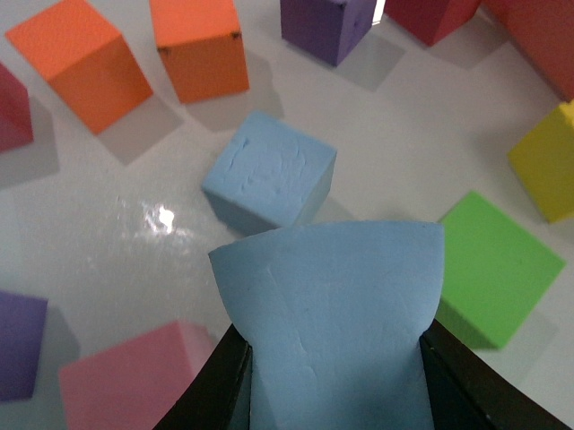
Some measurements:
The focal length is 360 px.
Say the depth of point (348, 276). Answer in mm. Answer: 85
hey which is further back, the blue block @ (269, 175) or the white table @ (107, 250) Answer: white table
Would you say point (253, 207) lies more than 300 mm from where the camera is? Yes or no? Answer: no
Which one is more in the foreground, point (380, 416) or point (95, 203)? Answer: point (380, 416)
How far is point (446, 315) from where the picture was taken? Answer in mm. Answer: 183
Can you tell how far point (276, 147) is from the camera? Answer in mm. Answer: 209
Depth estimate for point (250, 124), please. Answer in mm. Answer: 216
